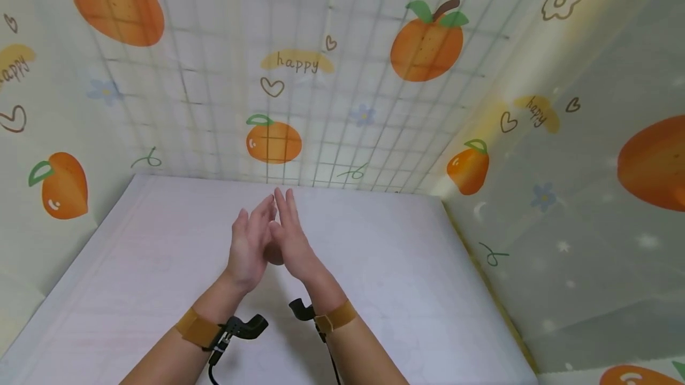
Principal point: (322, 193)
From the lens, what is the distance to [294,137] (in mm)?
754

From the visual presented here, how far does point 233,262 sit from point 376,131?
538mm

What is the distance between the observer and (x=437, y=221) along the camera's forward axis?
0.89m

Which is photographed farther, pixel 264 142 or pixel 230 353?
pixel 264 142

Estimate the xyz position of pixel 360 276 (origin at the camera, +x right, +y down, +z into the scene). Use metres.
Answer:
(0.104, 0.251, 0.721)

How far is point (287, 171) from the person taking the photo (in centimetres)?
86.0

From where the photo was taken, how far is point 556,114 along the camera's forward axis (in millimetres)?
542

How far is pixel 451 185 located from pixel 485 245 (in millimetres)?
234

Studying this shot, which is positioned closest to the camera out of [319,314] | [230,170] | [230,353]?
[319,314]

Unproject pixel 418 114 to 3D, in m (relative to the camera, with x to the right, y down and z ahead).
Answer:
(0.252, -0.230, 0.696)

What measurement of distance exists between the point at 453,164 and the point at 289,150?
51.3 cm

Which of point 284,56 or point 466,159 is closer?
point 284,56

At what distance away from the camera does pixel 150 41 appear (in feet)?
1.79

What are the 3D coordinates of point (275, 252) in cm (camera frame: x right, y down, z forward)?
(-8.0, 11.4, 45.6)

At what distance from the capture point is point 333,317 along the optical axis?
0.42 metres

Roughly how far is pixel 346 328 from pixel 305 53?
1.961ft

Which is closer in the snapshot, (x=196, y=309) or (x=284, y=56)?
(x=196, y=309)

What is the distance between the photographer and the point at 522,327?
616 mm

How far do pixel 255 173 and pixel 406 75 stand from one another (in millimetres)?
535

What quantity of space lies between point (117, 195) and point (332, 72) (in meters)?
0.70

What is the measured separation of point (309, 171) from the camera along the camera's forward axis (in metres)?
0.86

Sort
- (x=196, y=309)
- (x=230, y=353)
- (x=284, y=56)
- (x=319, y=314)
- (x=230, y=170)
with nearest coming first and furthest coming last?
1. (x=196, y=309)
2. (x=319, y=314)
3. (x=230, y=353)
4. (x=284, y=56)
5. (x=230, y=170)

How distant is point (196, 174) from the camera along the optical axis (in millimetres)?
854
